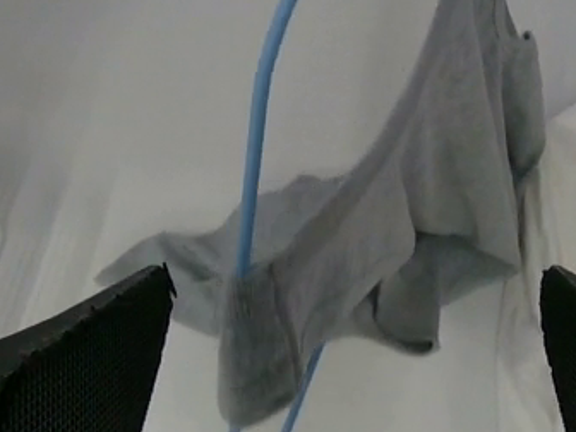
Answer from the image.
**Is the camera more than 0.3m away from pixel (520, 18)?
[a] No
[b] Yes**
b

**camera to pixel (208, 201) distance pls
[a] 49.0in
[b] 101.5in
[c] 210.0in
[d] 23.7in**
d

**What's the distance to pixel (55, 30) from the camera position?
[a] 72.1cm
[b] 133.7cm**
a

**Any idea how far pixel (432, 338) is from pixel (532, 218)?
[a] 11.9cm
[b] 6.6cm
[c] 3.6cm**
a

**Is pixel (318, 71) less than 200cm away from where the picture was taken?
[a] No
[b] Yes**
b

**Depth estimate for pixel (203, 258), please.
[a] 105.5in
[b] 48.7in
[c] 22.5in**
c

